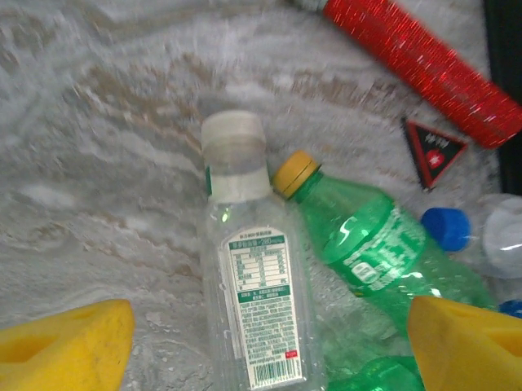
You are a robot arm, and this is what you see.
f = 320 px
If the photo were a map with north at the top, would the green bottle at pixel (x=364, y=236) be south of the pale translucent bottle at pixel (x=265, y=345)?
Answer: No
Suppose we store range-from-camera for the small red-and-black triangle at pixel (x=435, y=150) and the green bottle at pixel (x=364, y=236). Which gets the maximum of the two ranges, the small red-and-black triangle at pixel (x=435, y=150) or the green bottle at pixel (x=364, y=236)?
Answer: The small red-and-black triangle
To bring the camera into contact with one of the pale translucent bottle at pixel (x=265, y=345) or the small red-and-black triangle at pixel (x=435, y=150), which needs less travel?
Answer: The pale translucent bottle
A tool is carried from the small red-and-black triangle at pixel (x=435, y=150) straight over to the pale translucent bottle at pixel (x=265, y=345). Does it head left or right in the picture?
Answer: Left
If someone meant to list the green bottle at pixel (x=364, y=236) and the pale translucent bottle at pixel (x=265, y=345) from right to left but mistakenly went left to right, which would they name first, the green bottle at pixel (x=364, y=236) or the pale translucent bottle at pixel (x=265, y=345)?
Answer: The pale translucent bottle
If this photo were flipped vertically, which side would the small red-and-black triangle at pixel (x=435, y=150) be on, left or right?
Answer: Right
